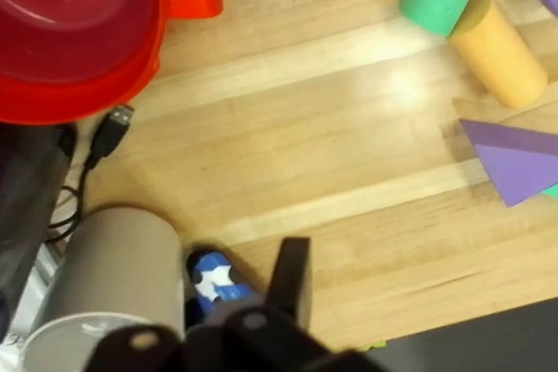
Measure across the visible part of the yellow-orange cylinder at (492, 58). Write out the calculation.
True size ≈ 3.8 cm
Endpoints: (473, 74), (521, 36)
Size in the image = sqrt((521 - 473)^2 + (74 - 36)^2) = 61 px
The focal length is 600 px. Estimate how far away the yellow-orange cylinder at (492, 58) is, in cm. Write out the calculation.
Depth = focal length * true size / size in the image = 600 * 3.8 / 61 = 37.4 cm
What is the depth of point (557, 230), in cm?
55.2
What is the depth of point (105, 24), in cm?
35.2
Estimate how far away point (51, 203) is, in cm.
35.4
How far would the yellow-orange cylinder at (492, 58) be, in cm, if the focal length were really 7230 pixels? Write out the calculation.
Depth = focal length * true size / size in the image = 7230 * 3.8 / 61 = 450.4 cm
